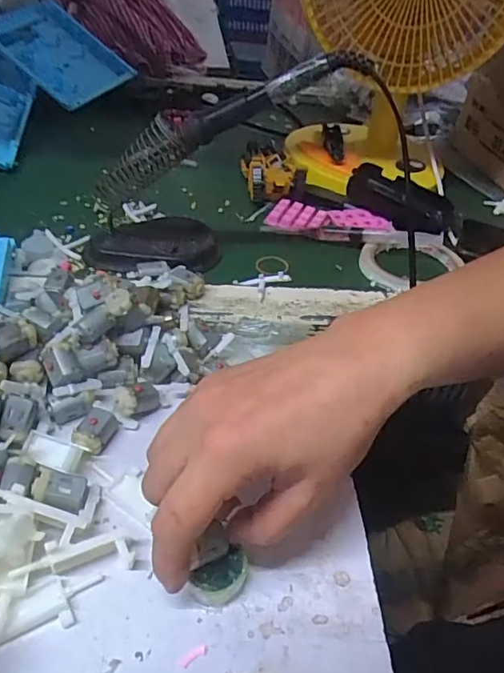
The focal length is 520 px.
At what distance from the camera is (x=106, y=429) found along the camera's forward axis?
320mm

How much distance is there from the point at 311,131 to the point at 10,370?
1.616 ft

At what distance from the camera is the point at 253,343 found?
0.397 metres

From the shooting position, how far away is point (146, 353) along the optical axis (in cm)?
35.4

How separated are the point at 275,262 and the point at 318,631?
314 millimetres

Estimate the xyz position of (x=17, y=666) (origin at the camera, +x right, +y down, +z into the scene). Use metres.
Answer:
(-0.107, 0.150, 0.230)

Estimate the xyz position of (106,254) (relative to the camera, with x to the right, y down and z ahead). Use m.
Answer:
(-0.125, -0.070, 0.452)

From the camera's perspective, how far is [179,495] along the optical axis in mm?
214

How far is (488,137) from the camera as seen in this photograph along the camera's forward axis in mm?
674

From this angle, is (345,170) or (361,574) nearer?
(361,574)

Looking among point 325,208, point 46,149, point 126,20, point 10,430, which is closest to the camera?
point 10,430

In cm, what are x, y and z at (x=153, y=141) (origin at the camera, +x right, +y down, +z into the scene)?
(-7.3, -14.5, 39.8)

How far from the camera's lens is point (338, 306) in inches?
16.83

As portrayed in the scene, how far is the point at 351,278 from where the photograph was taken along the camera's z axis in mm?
480

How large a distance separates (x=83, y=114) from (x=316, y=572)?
630 mm

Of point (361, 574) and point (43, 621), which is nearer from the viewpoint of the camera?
point (43, 621)

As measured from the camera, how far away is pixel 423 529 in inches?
33.11

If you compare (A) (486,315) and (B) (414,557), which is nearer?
(A) (486,315)

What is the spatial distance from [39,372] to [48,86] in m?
0.506

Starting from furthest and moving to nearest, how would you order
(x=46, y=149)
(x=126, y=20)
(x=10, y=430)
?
(x=126, y=20) > (x=46, y=149) > (x=10, y=430)

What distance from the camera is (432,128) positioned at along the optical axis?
2.478 ft

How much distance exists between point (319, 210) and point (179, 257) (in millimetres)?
172

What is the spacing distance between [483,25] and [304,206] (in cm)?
23.1
